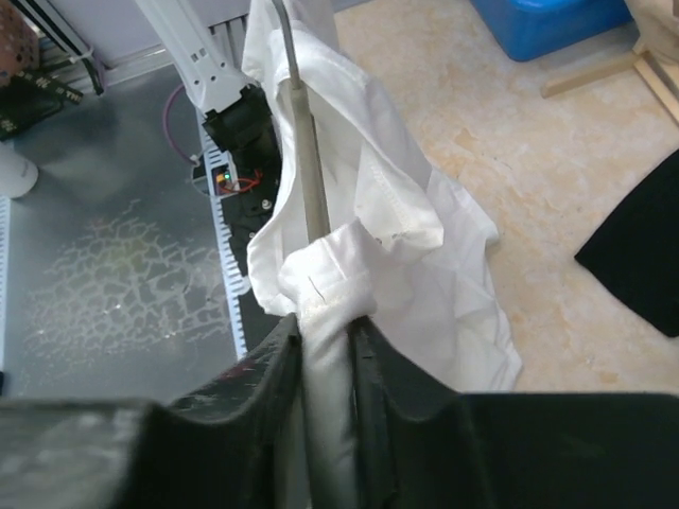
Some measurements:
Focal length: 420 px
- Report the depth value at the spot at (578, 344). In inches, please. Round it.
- 19 in
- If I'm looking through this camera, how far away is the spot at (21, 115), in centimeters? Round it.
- 72 cm
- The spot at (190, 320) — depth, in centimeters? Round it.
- 56 cm
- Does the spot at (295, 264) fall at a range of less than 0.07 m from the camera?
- No
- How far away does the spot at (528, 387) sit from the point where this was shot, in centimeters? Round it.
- 47 cm
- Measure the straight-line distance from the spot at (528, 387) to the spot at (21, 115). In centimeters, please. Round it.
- 90 cm
